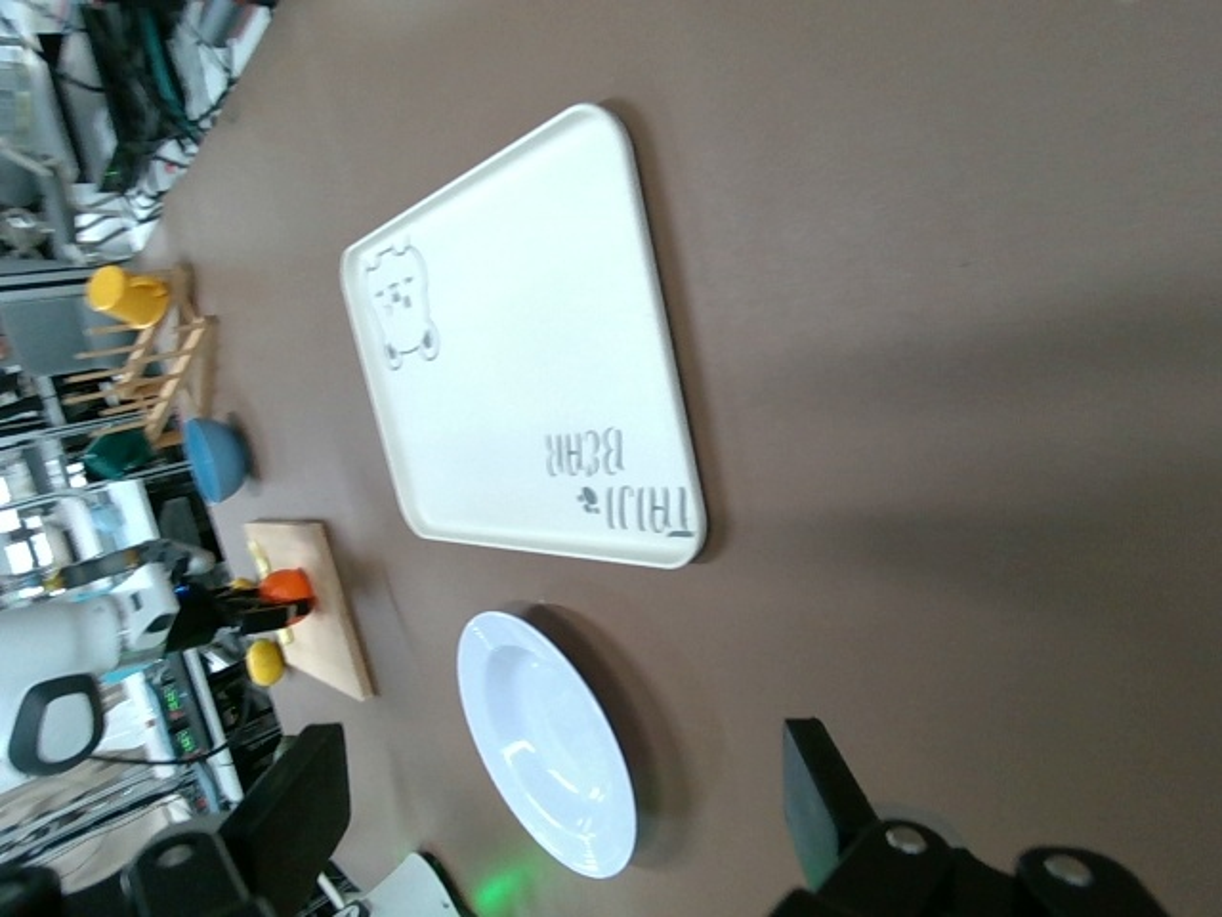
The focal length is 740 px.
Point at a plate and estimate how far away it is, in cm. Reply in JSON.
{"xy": [548, 770], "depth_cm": 62.1}
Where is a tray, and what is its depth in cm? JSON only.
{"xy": [524, 363], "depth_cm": 51.2}
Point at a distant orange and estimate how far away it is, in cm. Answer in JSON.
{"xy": [287, 589], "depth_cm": 97.9}
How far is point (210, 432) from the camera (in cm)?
107.3
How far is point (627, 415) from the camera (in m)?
0.446
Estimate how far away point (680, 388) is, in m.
0.413
